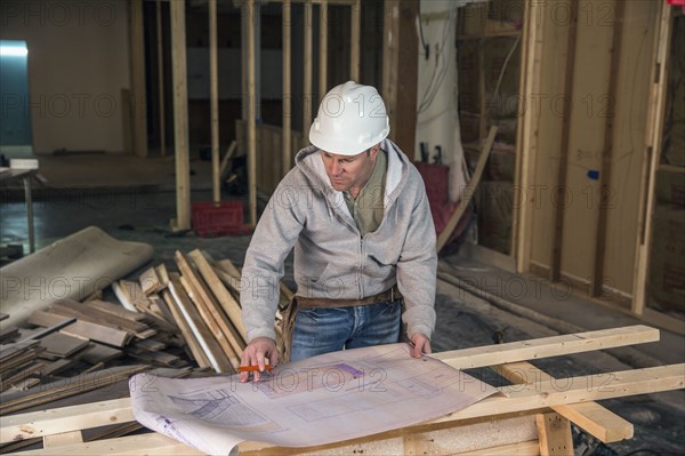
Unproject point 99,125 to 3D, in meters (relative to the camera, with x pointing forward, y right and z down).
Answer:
(14.29, -4.52, -1.92)

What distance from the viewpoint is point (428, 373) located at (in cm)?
217

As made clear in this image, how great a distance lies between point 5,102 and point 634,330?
44.3ft

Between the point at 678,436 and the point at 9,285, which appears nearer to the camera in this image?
the point at 678,436

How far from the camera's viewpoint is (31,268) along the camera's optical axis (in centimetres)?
572

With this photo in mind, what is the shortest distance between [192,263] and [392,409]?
390cm

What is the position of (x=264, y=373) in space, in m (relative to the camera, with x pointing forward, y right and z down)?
(2.16, -0.22, 0.41)

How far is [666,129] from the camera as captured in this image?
5027 mm

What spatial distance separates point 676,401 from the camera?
4.16 metres

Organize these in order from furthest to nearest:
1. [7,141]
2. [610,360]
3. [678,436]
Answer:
[7,141]
[610,360]
[678,436]

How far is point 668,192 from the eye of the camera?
5.06 meters

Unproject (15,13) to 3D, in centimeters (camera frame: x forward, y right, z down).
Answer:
(1327, -567, -372)

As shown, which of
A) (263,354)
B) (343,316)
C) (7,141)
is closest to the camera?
(263,354)

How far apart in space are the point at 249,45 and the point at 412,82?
1.74 metres

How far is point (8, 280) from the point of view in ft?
17.9

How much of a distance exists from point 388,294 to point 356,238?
30 cm

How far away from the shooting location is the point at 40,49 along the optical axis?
44.8 feet

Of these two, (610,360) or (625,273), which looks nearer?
(610,360)

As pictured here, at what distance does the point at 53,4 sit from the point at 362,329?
13.0 meters

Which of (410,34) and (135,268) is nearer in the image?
(135,268)

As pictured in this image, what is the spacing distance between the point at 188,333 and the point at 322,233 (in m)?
2.39

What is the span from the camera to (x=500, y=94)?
664 cm

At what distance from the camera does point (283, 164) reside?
8656 millimetres
